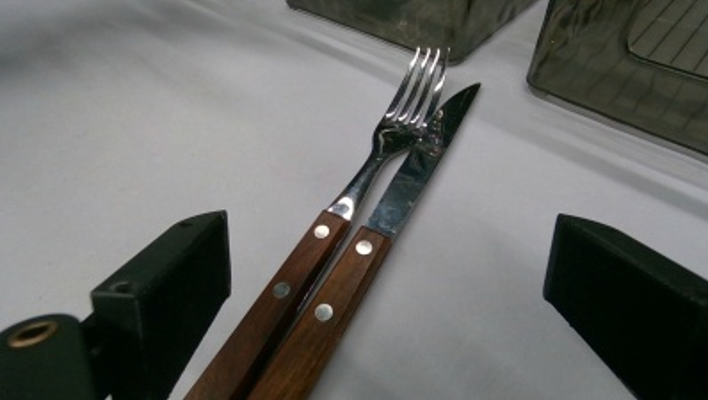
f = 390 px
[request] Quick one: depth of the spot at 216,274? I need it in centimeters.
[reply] 8.3 cm, roughly.
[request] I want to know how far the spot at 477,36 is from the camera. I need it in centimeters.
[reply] About 21.6 cm.
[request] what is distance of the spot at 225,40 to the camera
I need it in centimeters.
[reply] The depth is 26.5 cm.
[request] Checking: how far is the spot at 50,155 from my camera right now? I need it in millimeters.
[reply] It's 207 mm away.
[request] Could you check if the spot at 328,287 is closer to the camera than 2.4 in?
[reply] no
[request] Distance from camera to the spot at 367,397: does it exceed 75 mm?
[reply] yes
